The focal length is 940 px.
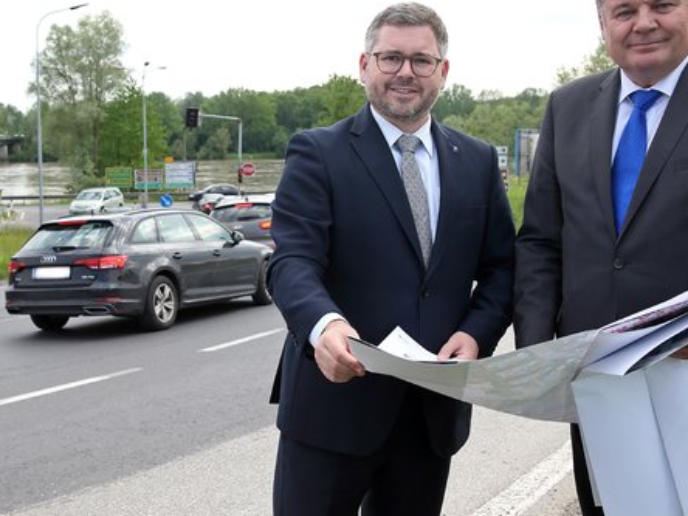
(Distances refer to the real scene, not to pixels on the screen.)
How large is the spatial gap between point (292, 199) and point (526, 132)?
2885cm

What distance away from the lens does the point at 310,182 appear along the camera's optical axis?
2.62m

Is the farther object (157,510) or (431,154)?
(157,510)

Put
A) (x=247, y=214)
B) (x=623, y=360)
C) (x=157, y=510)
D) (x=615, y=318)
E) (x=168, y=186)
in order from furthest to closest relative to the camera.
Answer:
(x=168, y=186) → (x=247, y=214) → (x=157, y=510) → (x=615, y=318) → (x=623, y=360)

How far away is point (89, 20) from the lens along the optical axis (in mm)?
75475

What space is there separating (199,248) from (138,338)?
7.06ft

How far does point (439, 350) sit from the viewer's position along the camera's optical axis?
2.65 m

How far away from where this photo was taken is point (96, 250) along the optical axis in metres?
11.5

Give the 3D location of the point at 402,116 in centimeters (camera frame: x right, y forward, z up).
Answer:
(16, 267, 40)

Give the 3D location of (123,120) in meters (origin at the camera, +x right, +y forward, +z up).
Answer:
(-18.03, 75.81, 11.26)

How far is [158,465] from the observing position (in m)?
5.67

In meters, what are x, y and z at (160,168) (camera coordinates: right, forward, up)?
(-14.79, 75.00, 7.24)

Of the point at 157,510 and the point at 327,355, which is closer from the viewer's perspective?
the point at 327,355

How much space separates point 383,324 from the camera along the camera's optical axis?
103 inches

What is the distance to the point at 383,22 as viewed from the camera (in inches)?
104

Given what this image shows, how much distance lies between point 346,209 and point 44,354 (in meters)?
8.27

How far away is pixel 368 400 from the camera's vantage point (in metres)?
2.61

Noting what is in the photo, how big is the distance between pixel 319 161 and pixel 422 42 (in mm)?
435

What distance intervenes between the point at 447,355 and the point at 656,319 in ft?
2.03

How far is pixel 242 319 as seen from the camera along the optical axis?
12.5m

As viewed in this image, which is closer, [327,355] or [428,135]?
[327,355]

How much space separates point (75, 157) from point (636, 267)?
261 feet

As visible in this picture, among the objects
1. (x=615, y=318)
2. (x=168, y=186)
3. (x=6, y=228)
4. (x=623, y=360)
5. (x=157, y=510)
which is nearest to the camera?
(x=623, y=360)
